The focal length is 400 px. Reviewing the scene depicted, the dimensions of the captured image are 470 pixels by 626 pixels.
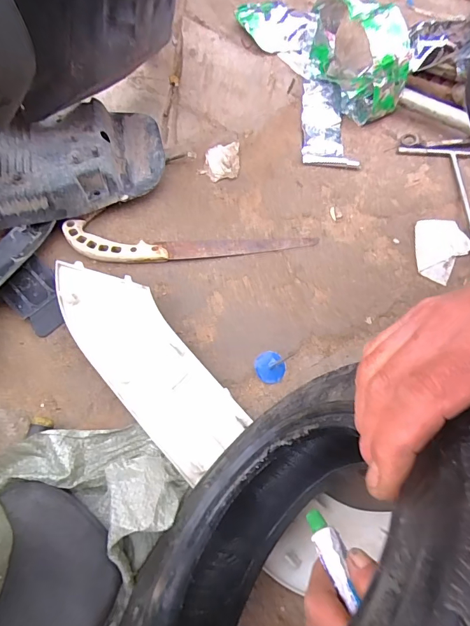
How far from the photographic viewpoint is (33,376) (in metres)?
0.49

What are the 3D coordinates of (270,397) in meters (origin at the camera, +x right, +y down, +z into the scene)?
(0.044, 0.103, 0.487)

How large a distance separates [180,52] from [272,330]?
54.2 cm

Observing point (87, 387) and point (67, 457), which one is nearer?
point (67, 457)

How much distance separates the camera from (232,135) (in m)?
0.67

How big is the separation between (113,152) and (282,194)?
26.1cm

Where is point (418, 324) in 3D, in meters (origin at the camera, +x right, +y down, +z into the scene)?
(0.096, 0.006, 0.209)

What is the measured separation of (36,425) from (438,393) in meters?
0.41

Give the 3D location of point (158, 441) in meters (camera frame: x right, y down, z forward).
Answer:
(-0.088, 0.149, 0.460)

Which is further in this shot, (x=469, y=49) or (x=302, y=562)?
(x=469, y=49)

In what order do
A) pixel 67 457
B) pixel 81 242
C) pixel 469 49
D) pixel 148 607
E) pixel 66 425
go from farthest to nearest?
1. pixel 469 49
2. pixel 81 242
3. pixel 66 425
4. pixel 67 457
5. pixel 148 607

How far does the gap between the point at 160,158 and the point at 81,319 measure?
272 mm

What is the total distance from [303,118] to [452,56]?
24.3cm

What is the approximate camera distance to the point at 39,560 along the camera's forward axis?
35.2cm

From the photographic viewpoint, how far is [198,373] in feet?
1.58

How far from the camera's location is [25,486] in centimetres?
38.9

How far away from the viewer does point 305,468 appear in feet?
1.39

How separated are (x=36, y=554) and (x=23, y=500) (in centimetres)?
4.7

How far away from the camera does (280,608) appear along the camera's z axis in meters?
0.41

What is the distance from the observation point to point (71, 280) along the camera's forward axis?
49.8 centimetres

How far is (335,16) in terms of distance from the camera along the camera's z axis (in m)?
0.72

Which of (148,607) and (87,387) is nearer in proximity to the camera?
(148,607)

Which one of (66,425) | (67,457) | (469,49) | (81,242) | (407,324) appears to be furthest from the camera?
(469,49)
